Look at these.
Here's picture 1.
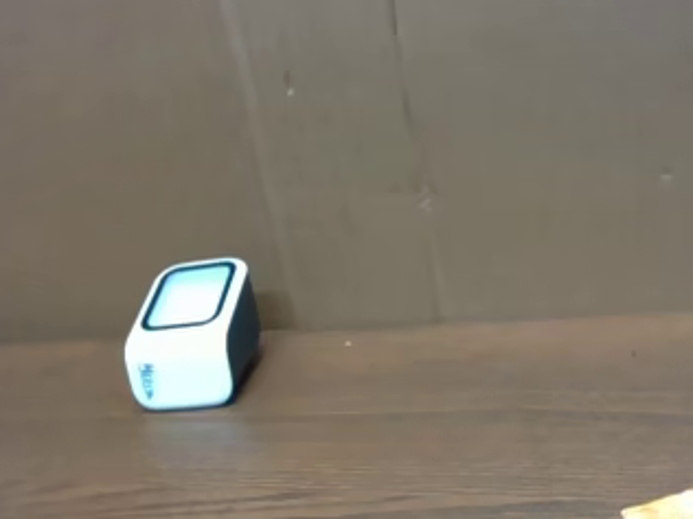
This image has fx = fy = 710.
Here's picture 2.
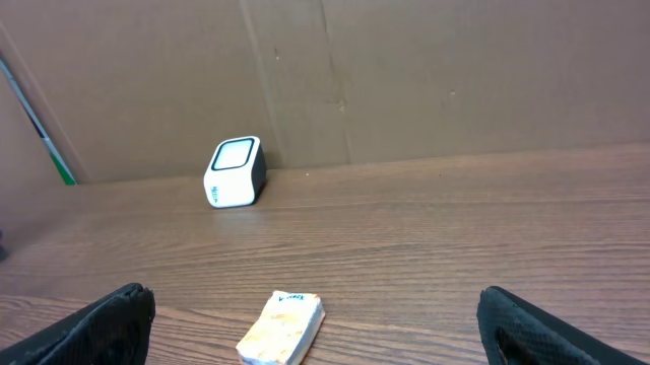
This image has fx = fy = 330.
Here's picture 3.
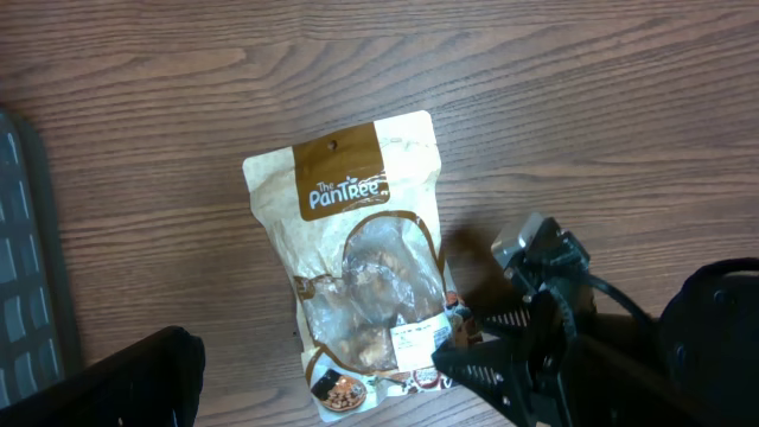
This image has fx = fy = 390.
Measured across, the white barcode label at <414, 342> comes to 0.046 meters.
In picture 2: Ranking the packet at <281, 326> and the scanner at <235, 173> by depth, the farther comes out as the scanner.
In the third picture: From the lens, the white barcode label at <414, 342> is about 0.301 meters away.
